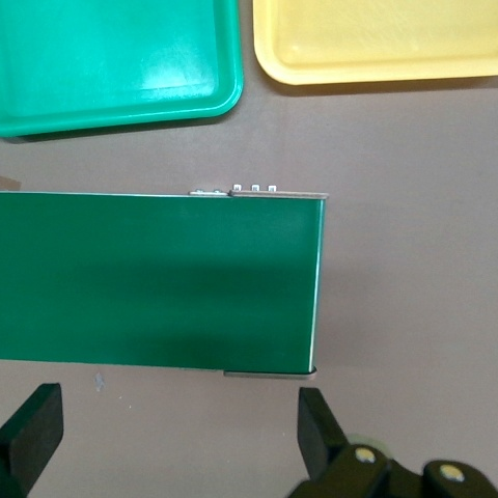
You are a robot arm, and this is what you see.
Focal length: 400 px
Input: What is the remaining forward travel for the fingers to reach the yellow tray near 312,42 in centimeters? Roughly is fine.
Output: 23
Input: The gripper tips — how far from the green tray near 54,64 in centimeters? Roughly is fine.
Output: 35
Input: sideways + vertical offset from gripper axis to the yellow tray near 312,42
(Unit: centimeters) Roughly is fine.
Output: 11 right and 23 up
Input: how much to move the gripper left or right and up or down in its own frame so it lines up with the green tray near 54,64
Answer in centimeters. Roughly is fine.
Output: 14 left and 21 up
